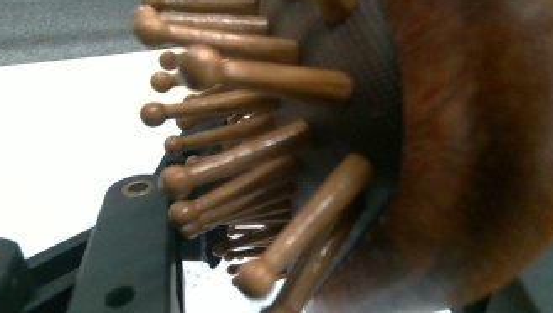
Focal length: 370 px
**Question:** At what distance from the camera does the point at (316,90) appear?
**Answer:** 0.061 metres or so.

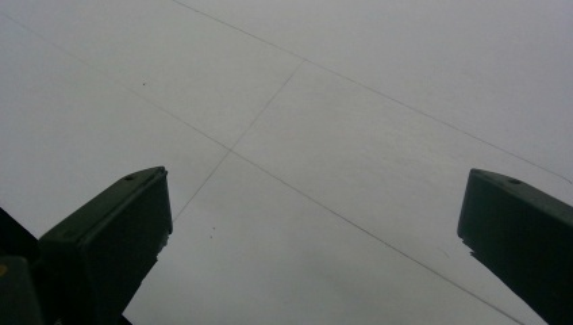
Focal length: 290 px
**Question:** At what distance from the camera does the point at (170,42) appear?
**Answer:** 0.238 metres or so.

